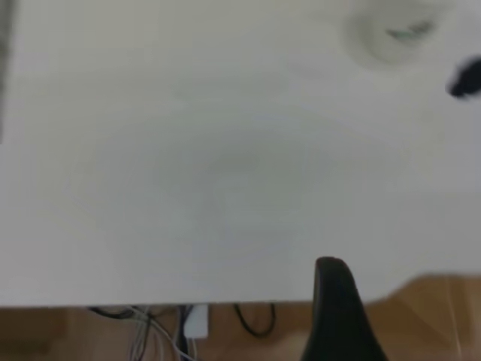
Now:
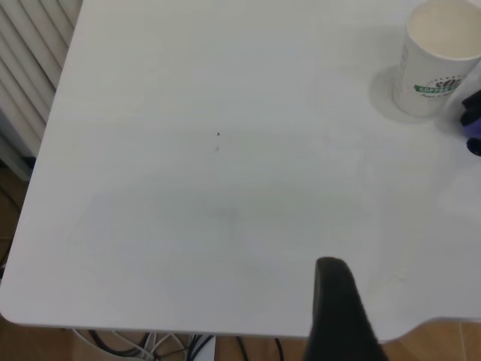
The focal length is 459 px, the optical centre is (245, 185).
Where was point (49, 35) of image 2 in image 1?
out of view
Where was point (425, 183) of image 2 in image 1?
[405, 133]
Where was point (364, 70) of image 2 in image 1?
[336, 16]
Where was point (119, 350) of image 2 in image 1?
[113, 312]
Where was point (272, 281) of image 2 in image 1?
[256, 247]
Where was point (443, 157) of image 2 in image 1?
[422, 104]
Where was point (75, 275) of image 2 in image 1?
[54, 258]
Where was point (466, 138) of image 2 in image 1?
[444, 82]
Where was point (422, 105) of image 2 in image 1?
[398, 51]
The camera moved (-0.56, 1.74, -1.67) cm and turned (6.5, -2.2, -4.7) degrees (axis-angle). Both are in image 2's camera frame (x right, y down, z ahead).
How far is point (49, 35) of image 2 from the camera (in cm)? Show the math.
Same point in image 1: out of view, so can't triangulate
Depth ~ 95.5 cm
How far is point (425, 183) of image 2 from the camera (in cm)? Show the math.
Same point in image 1: (405, 133)
Lens distortion: small
Without the rotation = (405, 133) rotated by (-6.5, 2.2, 4.7) degrees = (426, 199)
Shift in y = 199 - 183 = 16 px
Pixels from centre = 199 - 185 = 14 px
Depth = (focal length * move down - pixels from centre * move ahead) / shift = (459 * 1.74 - 14 * (-1.67)) / 16 = (798.66 - (-23.38)) / 16 = 822.04 / 16 = 51.4 cm
